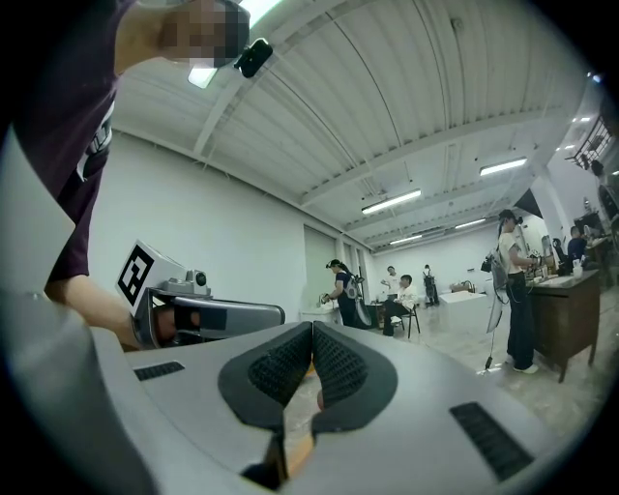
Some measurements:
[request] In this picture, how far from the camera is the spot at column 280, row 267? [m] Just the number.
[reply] 2.349
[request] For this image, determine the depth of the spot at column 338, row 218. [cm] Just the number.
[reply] 400.8
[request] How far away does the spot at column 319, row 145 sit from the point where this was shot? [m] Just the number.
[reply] 1.781
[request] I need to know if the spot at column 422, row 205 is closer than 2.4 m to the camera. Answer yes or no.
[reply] no
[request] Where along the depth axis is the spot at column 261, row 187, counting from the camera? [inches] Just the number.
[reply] 85.2
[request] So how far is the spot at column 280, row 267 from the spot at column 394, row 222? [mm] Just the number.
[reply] 3970
